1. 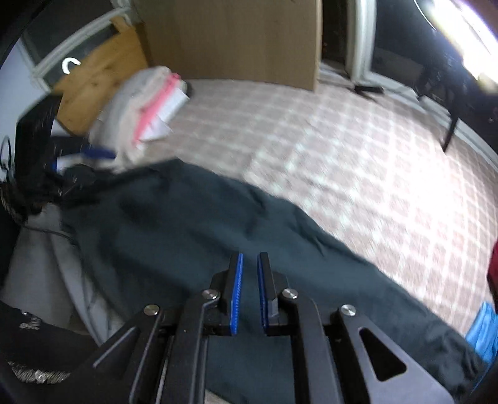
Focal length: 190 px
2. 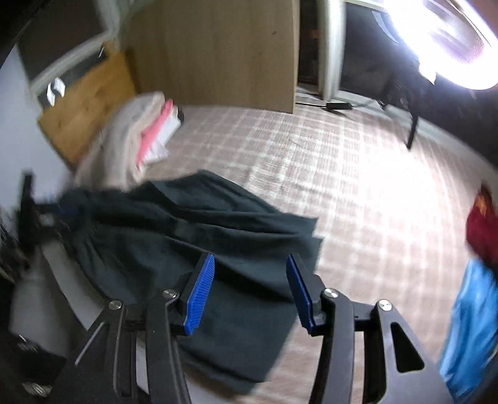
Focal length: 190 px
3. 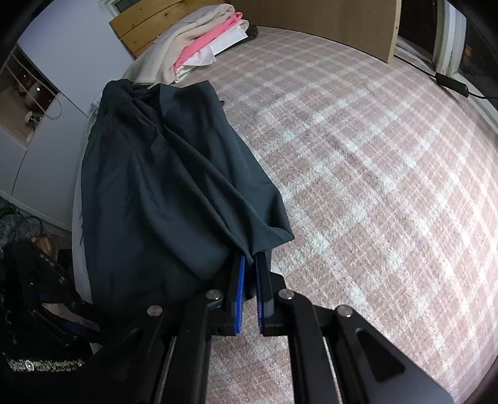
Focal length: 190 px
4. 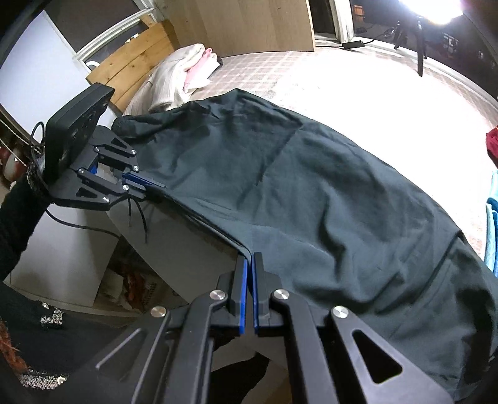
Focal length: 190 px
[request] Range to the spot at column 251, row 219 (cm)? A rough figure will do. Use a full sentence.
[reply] Relative to the camera, the spot at column 251, row 219 sits at a depth of 22 centimetres.
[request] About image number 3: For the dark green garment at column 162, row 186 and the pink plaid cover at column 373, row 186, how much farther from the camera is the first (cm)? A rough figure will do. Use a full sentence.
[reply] The extra depth of the dark green garment at column 162, row 186 over the pink plaid cover at column 373, row 186 is 3 centimetres.
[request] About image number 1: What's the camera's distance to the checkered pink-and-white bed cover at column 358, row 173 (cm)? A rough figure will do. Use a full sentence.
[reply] The estimated depth of the checkered pink-and-white bed cover at column 358, row 173 from the camera is 23 centimetres.
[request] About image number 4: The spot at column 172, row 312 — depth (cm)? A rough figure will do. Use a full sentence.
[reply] The camera is separated from the spot at column 172, row 312 by 7 centimetres.
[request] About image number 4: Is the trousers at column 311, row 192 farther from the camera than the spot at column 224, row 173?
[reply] No.
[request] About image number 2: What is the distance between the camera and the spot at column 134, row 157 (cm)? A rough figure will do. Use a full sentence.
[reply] The z-distance from the camera to the spot at column 134, row 157 is 32 centimetres.
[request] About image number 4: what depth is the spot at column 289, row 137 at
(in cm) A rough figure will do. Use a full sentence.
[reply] In camera coordinates, the spot at column 289, row 137 has a depth of 24 centimetres.
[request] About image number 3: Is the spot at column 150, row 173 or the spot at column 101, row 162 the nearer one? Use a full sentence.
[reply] Measured from the camera, the closer of the spot at column 150, row 173 and the spot at column 101, row 162 is the spot at column 150, row 173.
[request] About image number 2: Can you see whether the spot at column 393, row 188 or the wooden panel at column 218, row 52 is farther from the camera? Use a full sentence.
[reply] Given the spot at column 393, row 188 and the wooden panel at column 218, row 52, the farther one from the lens is the wooden panel at column 218, row 52.
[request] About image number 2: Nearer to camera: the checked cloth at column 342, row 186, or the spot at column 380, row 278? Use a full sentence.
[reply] Measured from the camera, the closer of the checked cloth at column 342, row 186 and the spot at column 380, row 278 is the spot at column 380, row 278.
